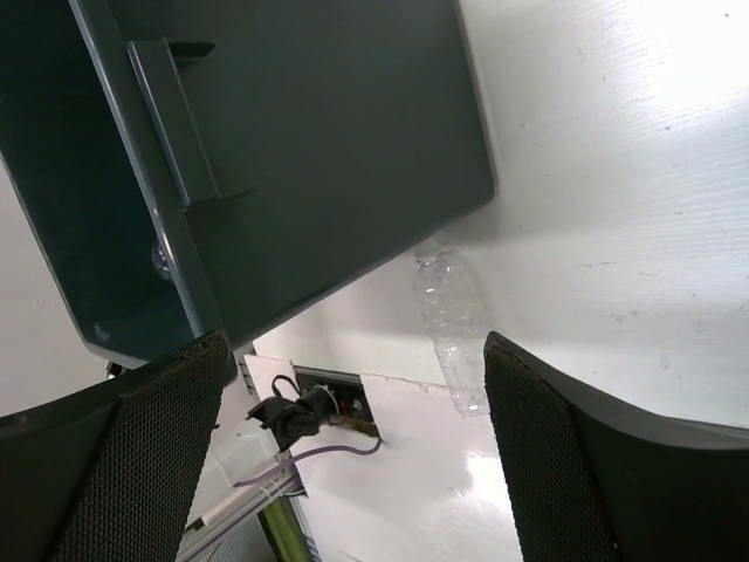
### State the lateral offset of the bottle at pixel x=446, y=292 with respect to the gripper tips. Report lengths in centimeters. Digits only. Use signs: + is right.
+8.6

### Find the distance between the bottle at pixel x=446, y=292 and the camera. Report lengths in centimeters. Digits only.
52.2

